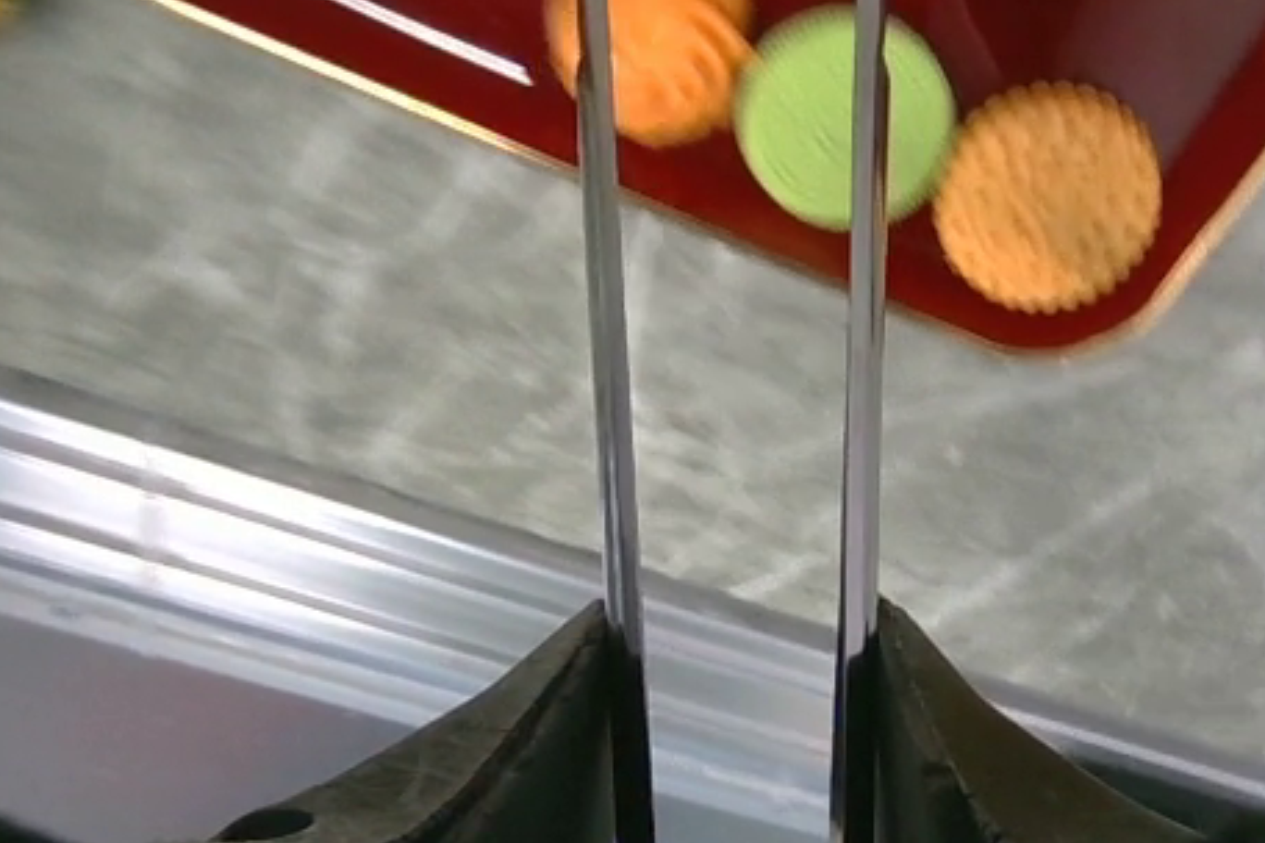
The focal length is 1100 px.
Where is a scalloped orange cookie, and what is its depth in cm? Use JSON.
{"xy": [1050, 201], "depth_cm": 23.2}
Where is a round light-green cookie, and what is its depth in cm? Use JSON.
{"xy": [797, 95], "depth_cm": 22.3}
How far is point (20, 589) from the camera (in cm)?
33.8
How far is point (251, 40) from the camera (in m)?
0.21
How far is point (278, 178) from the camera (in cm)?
25.1
